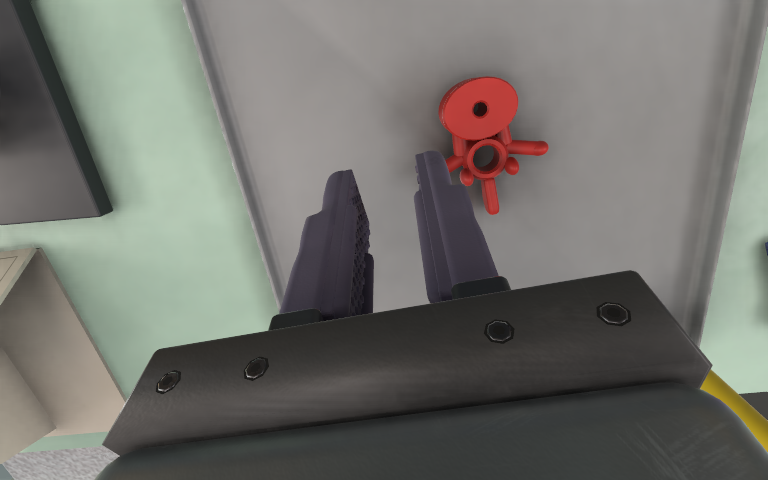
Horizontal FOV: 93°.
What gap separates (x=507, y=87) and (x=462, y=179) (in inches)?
2.14

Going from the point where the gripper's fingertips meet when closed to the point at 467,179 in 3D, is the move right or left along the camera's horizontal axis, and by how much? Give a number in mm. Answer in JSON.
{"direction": "right", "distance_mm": 46}

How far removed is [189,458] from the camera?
0.055 metres

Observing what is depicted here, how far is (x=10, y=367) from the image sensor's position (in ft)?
1.055

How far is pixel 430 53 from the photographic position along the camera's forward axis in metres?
0.216

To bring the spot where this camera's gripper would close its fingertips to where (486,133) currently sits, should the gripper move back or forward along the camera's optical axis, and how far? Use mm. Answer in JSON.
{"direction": "forward", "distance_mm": 55}

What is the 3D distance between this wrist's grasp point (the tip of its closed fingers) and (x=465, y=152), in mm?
87

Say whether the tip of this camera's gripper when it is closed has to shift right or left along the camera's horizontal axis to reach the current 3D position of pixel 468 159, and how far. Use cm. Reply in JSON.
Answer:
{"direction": "right", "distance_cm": 4.8}

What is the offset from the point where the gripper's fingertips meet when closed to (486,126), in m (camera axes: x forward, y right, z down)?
(0.053, 0.055, -0.043)

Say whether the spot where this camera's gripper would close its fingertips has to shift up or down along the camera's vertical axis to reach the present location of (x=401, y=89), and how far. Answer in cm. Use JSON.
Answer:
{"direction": "up", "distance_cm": 7.2}

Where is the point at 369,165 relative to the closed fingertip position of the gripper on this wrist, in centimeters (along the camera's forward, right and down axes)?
(9.1, -1.2, -2.9)

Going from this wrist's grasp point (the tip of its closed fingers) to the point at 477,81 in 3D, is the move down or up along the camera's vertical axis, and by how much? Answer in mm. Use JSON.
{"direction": "up", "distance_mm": 65}

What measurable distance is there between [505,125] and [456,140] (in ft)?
0.093

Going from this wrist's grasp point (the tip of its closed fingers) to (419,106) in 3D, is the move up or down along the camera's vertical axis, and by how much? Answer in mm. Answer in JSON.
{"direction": "up", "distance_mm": 63}

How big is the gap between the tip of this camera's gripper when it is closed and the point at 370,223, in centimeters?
10.7

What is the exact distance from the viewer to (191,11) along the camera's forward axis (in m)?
0.204

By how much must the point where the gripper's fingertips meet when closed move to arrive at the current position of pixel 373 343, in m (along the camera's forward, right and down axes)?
(-0.088, -0.005, 0.039)

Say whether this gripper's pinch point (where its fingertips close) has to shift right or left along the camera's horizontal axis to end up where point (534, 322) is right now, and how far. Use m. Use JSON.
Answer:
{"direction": "right", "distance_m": 0.022}

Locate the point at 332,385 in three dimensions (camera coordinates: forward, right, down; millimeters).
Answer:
(60, -8, 24)

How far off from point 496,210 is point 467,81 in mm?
79
